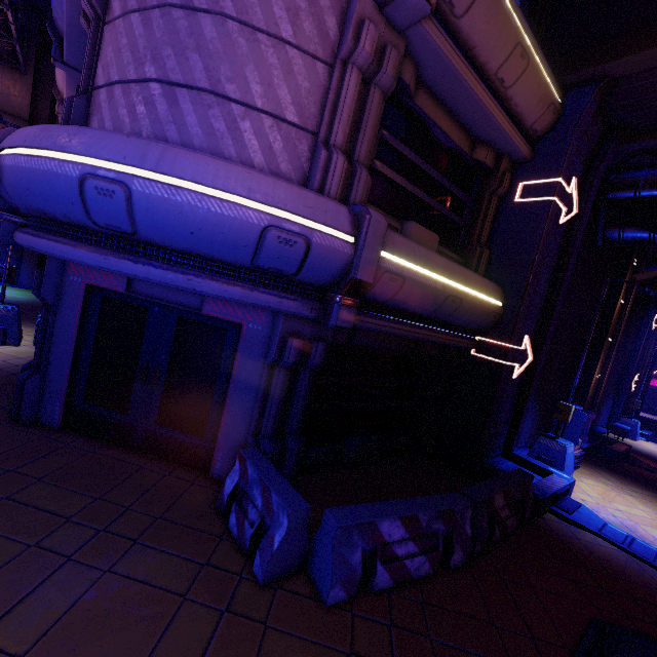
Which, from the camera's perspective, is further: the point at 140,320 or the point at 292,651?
the point at 140,320

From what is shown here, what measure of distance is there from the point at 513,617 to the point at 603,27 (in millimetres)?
10826

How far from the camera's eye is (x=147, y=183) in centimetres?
371

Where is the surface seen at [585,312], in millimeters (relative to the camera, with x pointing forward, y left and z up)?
(12023, -9412, 582)

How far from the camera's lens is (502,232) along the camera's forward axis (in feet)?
26.6

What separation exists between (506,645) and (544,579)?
178 centimetres

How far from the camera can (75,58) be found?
27.2ft

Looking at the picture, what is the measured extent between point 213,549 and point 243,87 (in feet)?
20.1

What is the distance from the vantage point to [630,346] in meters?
18.8

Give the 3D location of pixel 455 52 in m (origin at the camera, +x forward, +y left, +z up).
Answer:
(5.45, -2.10, 4.58)

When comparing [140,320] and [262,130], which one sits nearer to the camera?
[262,130]

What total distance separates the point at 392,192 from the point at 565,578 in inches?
283

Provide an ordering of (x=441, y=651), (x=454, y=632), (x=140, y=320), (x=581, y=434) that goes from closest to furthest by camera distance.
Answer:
(x=441, y=651) < (x=454, y=632) < (x=140, y=320) < (x=581, y=434)

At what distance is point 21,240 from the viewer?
4.76 metres

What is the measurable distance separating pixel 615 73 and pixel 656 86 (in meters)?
1.00

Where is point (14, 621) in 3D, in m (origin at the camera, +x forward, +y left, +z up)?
(2.84, 2.71, -2.53)

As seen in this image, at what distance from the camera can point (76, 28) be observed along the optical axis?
23.3 ft

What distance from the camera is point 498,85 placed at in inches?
253

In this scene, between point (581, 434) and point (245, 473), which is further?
point (581, 434)

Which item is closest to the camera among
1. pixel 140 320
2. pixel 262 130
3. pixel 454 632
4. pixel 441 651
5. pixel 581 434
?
pixel 441 651

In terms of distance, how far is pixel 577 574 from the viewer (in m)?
5.33

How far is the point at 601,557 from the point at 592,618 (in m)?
2.05

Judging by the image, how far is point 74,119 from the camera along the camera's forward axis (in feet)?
17.1
